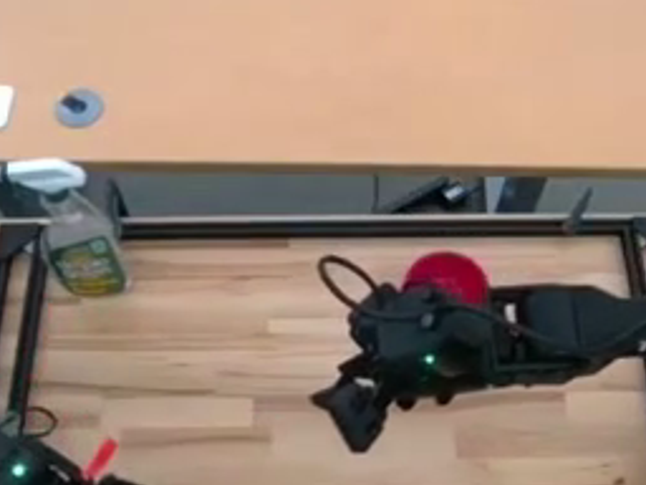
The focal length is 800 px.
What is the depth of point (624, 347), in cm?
64.7
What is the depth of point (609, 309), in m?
0.642
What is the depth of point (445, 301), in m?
0.617
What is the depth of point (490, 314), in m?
0.654
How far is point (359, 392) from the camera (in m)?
0.703
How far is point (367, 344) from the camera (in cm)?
70.4
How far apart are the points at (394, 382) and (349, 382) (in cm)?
4.7
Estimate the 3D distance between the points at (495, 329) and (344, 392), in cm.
14.2
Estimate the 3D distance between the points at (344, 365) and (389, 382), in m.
0.109
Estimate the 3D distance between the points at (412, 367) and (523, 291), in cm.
11.9
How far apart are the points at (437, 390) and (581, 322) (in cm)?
14.2
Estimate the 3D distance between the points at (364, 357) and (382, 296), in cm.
11.1
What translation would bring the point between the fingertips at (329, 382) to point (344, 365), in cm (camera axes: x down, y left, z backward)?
-1.8, -1.6, -1.4
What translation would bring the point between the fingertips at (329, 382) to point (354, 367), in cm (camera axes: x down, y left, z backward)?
-1.5, -2.6, -0.9
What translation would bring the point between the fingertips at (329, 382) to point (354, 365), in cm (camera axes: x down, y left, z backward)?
-1.8, -2.6, -0.7
